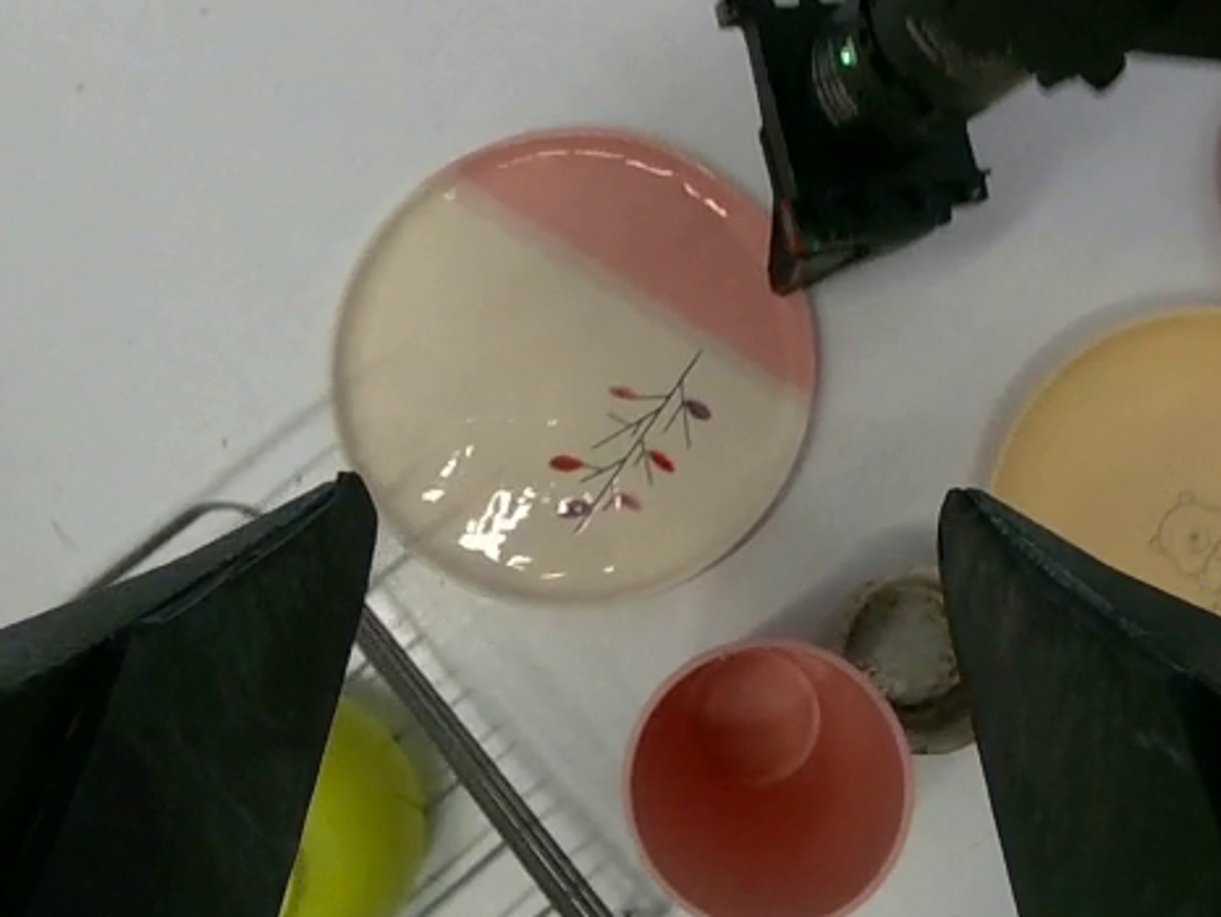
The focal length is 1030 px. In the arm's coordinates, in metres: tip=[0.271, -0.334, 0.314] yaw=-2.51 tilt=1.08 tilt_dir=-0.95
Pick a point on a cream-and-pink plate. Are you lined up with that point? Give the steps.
Cream-and-pink plate: at (577, 370)
Going straight down, the gripper lands at: (674, 560)
Gap right in the picture ≈ -0.044 m
Gap up in the picture ≈ 0.083 m
Picture right, in the arm's axes = (cos(yaw), sin(yaw)) = (cos(-2.51), sin(-2.51)) = (-0.807, -0.590)
Picture up, in the arm's axes = (-sin(yaw), cos(yaw)) = (0.590, -0.807)
Move = gap right · picture right + gap up · picture up = -0.044 · (-0.807, -0.590) + 0.083 · (0.590, -0.807) = (0.084, -0.041) m
Target = tip + move = (0.271, -0.334) + (0.084, -0.041) = (0.355, -0.375) m
Distance to move = √(0.084² + (-0.041)²) = 0.093 m
Lined up (within 0.02 m)? 0.093 ≥ 0.02, so no
